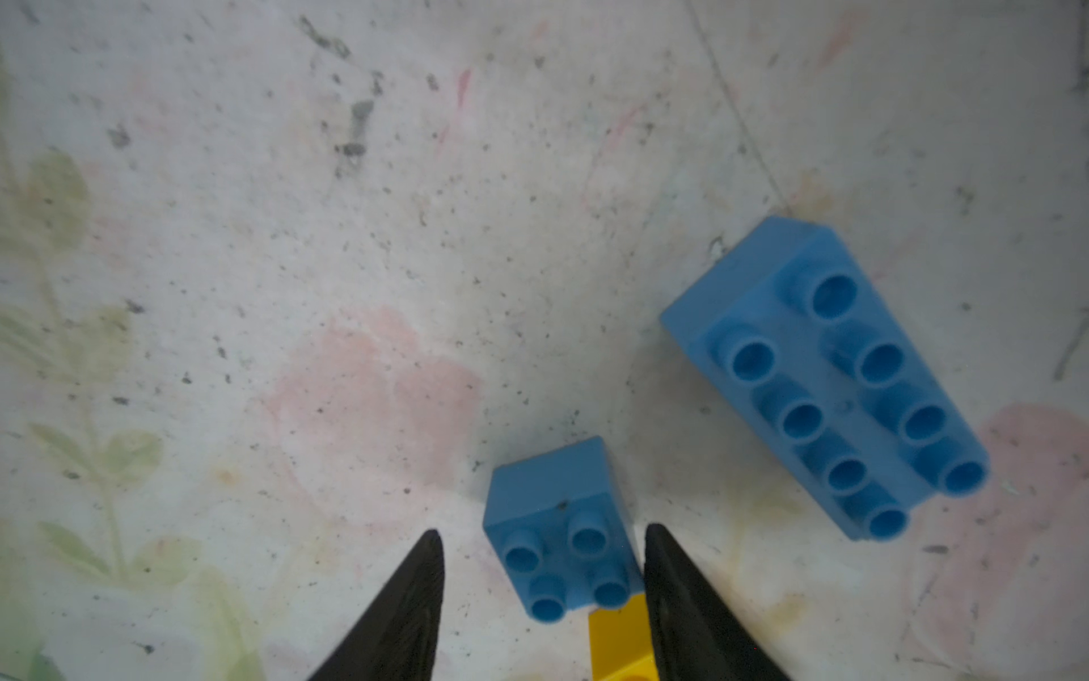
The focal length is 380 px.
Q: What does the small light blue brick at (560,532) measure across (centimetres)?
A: 3.0 centimetres
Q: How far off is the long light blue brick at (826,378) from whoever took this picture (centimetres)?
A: 7.7 centimetres
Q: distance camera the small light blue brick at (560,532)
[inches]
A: 3.5 inches
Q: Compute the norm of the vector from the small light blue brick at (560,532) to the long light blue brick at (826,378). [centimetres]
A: 6.5 centimetres
